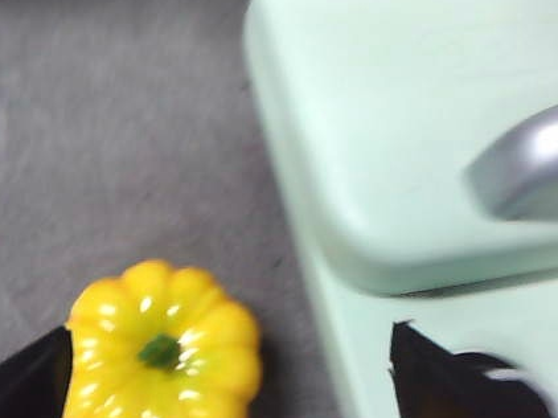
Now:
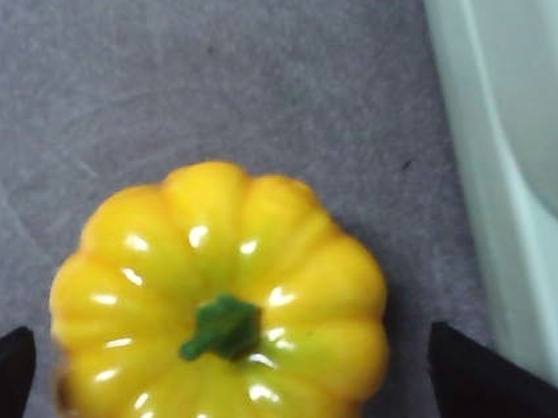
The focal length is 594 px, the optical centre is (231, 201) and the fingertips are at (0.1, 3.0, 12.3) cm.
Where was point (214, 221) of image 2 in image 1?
[153, 294]
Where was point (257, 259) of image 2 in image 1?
[181, 313]
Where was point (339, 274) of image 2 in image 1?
[228, 320]
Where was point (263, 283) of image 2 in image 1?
[185, 326]
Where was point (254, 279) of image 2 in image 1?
[180, 324]
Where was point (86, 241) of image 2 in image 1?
[76, 311]
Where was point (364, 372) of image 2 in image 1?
[248, 379]
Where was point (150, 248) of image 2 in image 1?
[115, 311]
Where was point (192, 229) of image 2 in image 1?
[140, 300]
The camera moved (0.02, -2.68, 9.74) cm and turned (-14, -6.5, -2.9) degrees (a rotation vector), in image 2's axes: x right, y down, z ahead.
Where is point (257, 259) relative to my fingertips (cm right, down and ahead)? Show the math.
Match in image 1: (181, 313)
Lens distortion: small
Without the rotation = (181, 313) rotated by (14, 6.5, 2.9) degrees = (247, 165)
Parallax in y = 165 - 259 = -94 px
Pixels from centre = 165 - 201 = -36 px
Depth = (focal length * move down - pixels from centre * move ahead) / parallax = (594 * (-2.68) - (-36) * 9.74) / (-94) = (-1591.92 - (-350.64)) / (-94) = -1241.28 / (-94) = 13.2 cm
Right of the camera = (x - centre x) * depth / focal length = (257 - 231) * 13.2 / 594 = 0.6 cm
Down from the camera = (y - centre y) * depth / focal length = (259 - 201) * 13.2 / 594 = 1.3 cm
From the fingertips = (right, down, depth) - fingertips = (0.6, 1.3, 13.2) - (0.1, 3.0, 12.3) = (0.5, -1.7, 0.9) cm
Between the fingers? maybe
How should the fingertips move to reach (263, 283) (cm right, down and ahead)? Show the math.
Match in image 1: (185, 326)
Lens distortion: small
Without the rotation = (185, 326) rotated by (14, 6.5, 2.9) degrees = (251, 178)
Parallax in y = 178 - 283 = -105 px
Pixels from centre = 178 - 201 = -23 px
Depth = (focal length * move down - pixels from centre * move ahead) / parallax = (594 * (-2.68) - (-23) * 9.74) / (-105) = (-1591.92 - (-224.02)) / (-105) = -1367.9 / (-105) = 13.0 cm
Right of the camera = (x - centre x) * depth / focal length = (263 - 231) * 13.0 / 594 = 0.7 cm
Down from the camera = (y - centre y) * depth / focal length = (283 - 201) * 13.0 / 594 = 1.8 cm
From the fingertips = (right, down, depth) - fingertips = (0.7, 1.8, 13.0) - (0.1, 3.0, 12.3) = (0.6, -1.2, 0.7) cm
Between the fingers? maybe
